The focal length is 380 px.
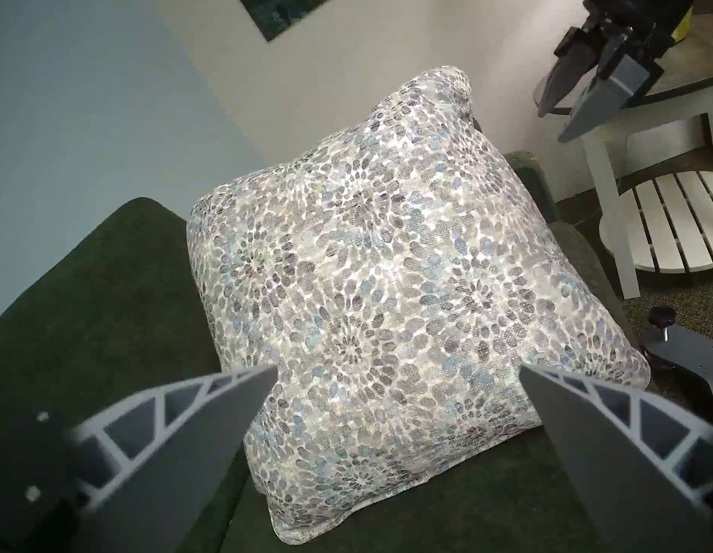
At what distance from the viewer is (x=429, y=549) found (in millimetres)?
325

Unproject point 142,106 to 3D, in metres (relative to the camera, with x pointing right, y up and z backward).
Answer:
(-0.735, 0.571, -1.211)

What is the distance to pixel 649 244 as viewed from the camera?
0.939 m

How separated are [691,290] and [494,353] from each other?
0.924 m

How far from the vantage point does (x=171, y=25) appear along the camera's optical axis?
1405 millimetres

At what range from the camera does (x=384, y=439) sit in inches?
13.25

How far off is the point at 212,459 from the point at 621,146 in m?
1.713

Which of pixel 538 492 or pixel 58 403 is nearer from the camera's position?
pixel 538 492

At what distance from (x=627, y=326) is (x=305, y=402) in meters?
0.412

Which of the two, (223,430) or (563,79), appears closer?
(223,430)

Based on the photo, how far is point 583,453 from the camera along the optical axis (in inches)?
3.06

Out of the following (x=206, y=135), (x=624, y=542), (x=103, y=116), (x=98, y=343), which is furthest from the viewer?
(x=206, y=135)

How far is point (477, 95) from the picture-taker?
135.0 cm

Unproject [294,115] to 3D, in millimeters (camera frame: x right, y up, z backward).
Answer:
(-269, 676, -1554)

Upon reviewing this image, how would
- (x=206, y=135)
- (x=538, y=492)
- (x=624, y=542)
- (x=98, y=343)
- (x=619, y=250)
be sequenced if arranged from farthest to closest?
1. (x=206, y=135)
2. (x=619, y=250)
3. (x=98, y=343)
4. (x=538, y=492)
5. (x=624, y=542)

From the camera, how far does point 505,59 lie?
124.4 centimetres

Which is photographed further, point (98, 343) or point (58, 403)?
point (98, 343)

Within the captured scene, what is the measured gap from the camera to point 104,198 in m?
1.017

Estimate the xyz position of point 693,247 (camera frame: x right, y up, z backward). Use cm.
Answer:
(89.1, 7.5, -82.8)

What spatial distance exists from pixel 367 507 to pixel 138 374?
373 mm

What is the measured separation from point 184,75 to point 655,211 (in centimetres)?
177.9

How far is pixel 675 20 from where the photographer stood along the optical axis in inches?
8.45

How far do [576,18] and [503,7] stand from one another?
0.262 meters
